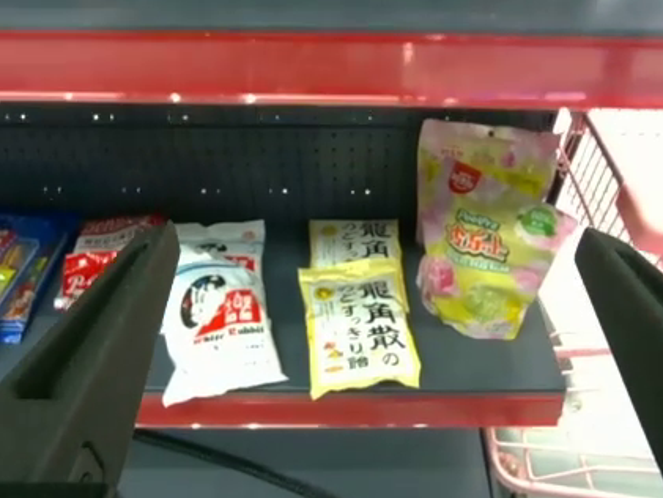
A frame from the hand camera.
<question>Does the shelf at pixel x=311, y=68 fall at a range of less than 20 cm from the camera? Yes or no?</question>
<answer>no</answer>
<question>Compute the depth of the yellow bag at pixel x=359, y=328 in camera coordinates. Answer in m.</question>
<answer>0.618 m</answer>
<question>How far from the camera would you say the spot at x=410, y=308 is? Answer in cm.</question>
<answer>67.0 cm</answer>
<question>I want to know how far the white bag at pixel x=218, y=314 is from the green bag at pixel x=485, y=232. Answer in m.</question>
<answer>0.316 m</answer>
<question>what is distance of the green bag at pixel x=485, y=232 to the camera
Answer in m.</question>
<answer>0.561 m</answer>
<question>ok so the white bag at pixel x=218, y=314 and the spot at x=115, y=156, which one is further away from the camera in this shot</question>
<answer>the spot at x=115, y=156</answer>
